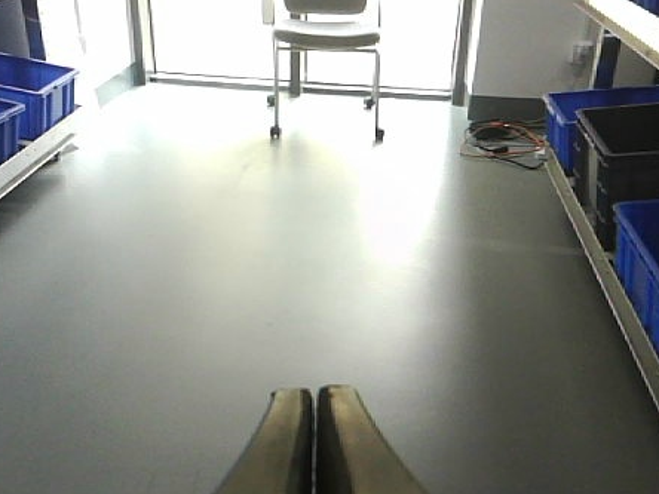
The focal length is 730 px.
the spot at pixel (x=155, y=269) compared to the spot at pixel (x=333, y=165), nearer	The spot at pixel (x=155, y=269).
the spot at pixel (x=113, y=488) depth from viewpoint	4.5 feet.
the spot at pixel (x=624, y=472) observed depth	4.7 feet.
which farther the spot at pixel (x=595, y=485) or the spot at pixel (x=414, y=181)	The spot at pixel (x=414, y=181).
the spot at pixel (x=450, y=433) depth value	5.1 feet.
the spot at pixel (x=595, y=485) to the spot at pixel (x=155, y=269) dist	4.3 feet.
